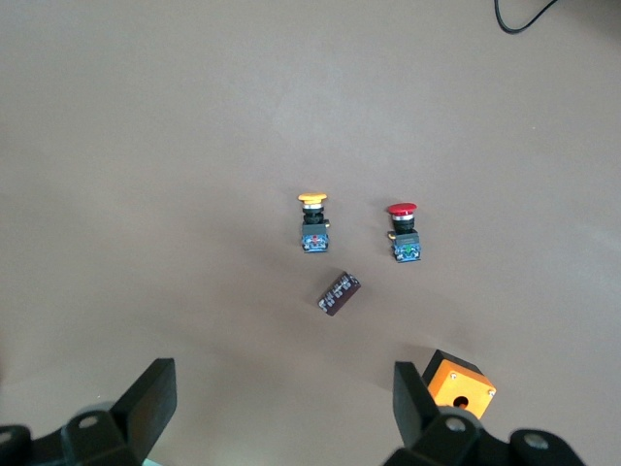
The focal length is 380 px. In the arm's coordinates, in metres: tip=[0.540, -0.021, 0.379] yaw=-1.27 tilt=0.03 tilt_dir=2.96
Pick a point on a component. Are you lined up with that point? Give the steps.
Component: at (345, 285)
Going straight down, the gripper lands at: (306, 240)
Offset right in the picture ≈ 0.055 m
Offset up in the picture ≈ -0.065 m
Picture right, in the arm's axes = (cos(yaw), sin(yaw)) = (cos(-1.27), sin(-1.27)) = (0.296, -0.955)
Picture up, in the arm's axes = (-sin(yaw), cos(yaw)) = (0.955, 0.296)
Move = offset right · picture right + offset up · picture up = 0.055 · (0.296, -0.955) + (-0.065) · (0.955, 0.296) = (-0.046, -0.072) m
Goal = tip + move = (0.540, -0.021) + (-0.046, -0.072) = (0.494, -0.093) m
Length of the move = √((-0.046)² + (-0.072)²) = 0.085 m
Lined up (within 0.02 m)? 0.085 ≥ 0.02, so no
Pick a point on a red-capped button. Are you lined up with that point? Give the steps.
Red-capped button: at (402, 209)
Going straight down, the gripper lands at: (306, 240)
Offset right in the picture ≈ 0.130 m
Offset up in the picture ≈ 0.042 m
Picture right, in the arm's axes = (cos(yaw), sin(yaw)) = (cos(-1.27), sin(-1.27)) = (0.296, -0.955)
Picture up, in the arm's axes = (-sin(yaw), cos(yaw)) = (0.955, 0.296)
Move = offset right · picture right + offset up · picture up = 0.130 · (0.296, -0.955) + 0.042 · (0.955, 0.296) = (0.079, -0.112) m
Goal = tip + move = (0.540, -0.021) + (0.079, -0.112) = (0.619, -0.133) m
Length of the move = √(0.079² + (-0.112)²) = 0.137 m
Lined up (within 0.02 m)? 0.137 ≥ 0.02, so no
